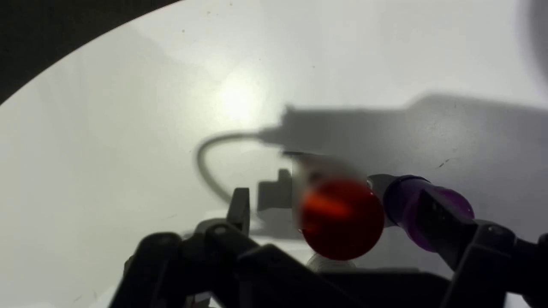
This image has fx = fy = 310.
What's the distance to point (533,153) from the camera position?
10.3in

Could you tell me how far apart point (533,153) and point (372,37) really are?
6.5in

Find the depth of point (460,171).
10.4in

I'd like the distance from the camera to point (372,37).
10.0in

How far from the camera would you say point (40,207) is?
10.8in

